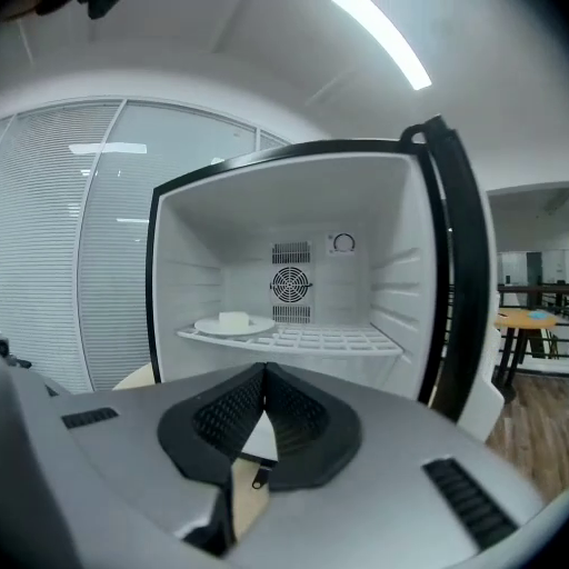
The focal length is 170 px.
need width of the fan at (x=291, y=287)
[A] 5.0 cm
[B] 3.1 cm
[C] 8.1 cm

C

